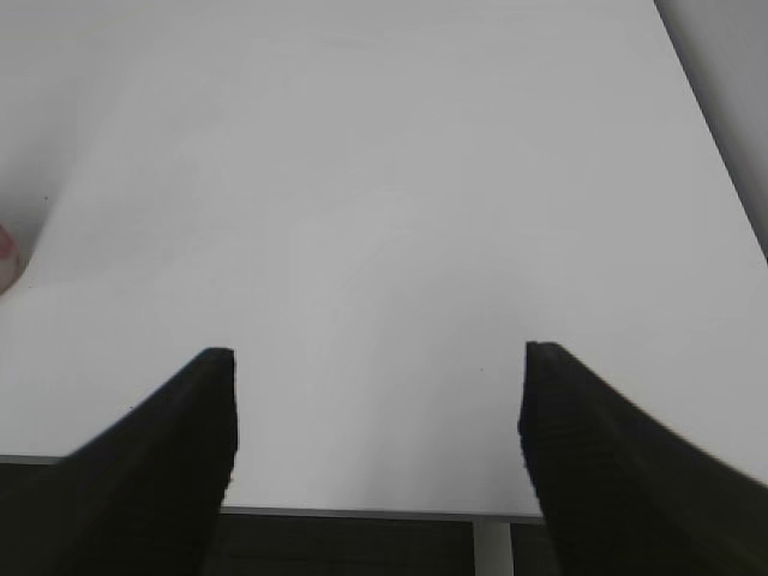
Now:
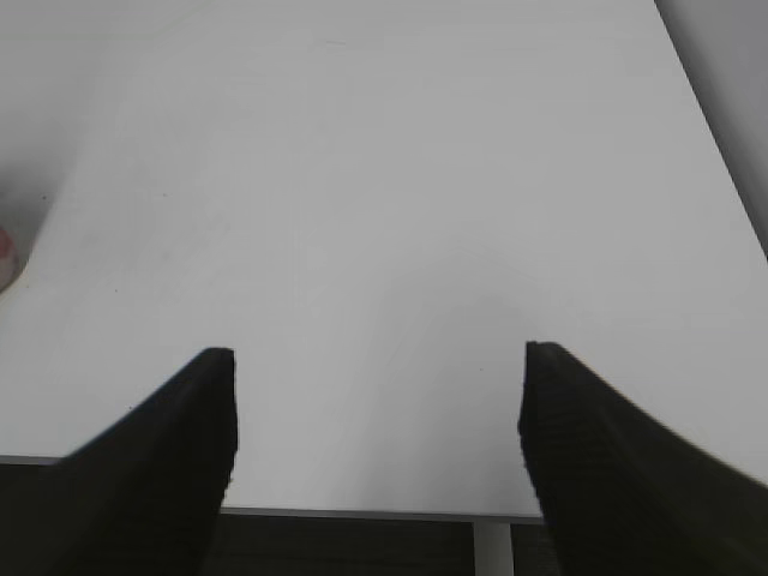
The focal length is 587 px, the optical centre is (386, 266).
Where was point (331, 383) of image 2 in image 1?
[332, 383]
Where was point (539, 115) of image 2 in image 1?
[539, 116]
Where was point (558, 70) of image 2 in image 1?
[558, 70]
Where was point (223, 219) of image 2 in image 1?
[224, 219]
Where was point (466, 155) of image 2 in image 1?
[466, 155]
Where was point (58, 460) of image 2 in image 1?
[58, 459]
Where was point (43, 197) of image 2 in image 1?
[44, 198]
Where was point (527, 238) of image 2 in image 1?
[527, 238]
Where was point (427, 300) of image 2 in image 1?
[428, 301]
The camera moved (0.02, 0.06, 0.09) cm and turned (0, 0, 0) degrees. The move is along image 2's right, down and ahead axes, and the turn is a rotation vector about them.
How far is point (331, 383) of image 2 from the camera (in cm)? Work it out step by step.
Match in image 1: (332, 383)
Lens distortion: small
With the camera's turn undone = (332, 383) rotated by (0, 0, 0) degrees = (332, 383)
Disparity in x = 332 - 331 = 1 px, too small to triangulate
Depth ≈ 37.6 cm
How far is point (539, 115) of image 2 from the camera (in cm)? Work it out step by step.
Match in image 1: (539, 116)
Lens distortion: small
With the camera's turn undone = (539, 116) rotated by (0, 0, 0) degrees = (539, 116)
Disparity in y = 116 - 115 = 1 px, too small to triangulate
Depth ≈ 51.6 cm
